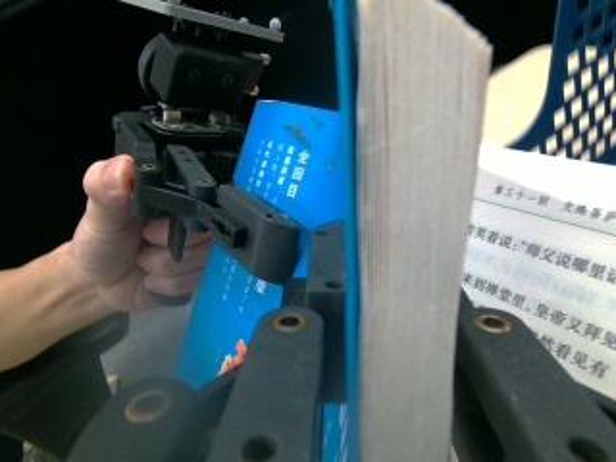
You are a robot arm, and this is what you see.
What is the distance between the camera and the spot at pixel (x=77, y=412)? Reply in plain English.
I'd say 433 millimetres.
is the spot at pixel (x=6, y=114) behind the spot at pixel (x=293, y=224) depth-wise
yes
What distance separates the spot at pixel (x=293, y=224) from the spot at pixel (x=45, y=345)? Reply in plain English.
About 312 millimetres, straight-line.
What distance is there between the spot at pixel (x=149, y=176) and the spot at pixel (x=6, y=114)? Reply in plain English.
Straight line: 1225 millimetres.
is the spot at pixel (x=45, y=345) closer than 200 millimetres to the camera
no
Depth reading at the spot at pixel (x=133, y=153)? Reply in plain English.
Roughly 189 millimetres from the viewpoint.
